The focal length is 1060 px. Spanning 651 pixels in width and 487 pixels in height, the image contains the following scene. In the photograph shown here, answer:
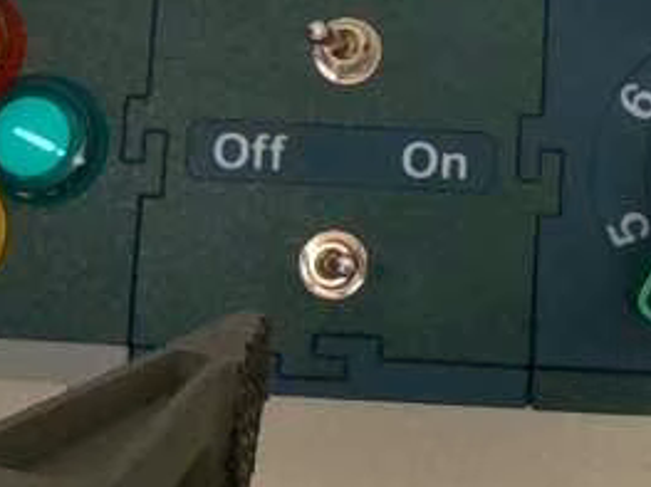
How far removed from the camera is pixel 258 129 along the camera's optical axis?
263 millimetres

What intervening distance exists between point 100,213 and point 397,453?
12.2cm

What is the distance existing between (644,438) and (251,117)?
0.522 feet

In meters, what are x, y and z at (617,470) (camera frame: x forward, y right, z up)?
(0.322, 0.090, -0.070)

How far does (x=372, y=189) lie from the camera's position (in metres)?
0.26

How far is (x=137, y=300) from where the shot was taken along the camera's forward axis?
0.875ft

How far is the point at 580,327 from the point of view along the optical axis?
0.25 meters

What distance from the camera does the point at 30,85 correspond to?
0.881 feet

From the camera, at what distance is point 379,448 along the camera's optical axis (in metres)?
0.33

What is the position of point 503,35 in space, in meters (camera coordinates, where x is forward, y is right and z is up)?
(0.256, 0.045, 0.052)

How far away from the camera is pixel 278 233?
0.26m

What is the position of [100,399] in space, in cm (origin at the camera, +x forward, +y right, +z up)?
(10.6, -2.1, -1.5)

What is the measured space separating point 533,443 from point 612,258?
0.09m

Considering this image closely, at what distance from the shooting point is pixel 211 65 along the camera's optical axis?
10.44 inches

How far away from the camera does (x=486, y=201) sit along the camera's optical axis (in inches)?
10.06

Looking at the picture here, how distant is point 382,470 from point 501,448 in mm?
37
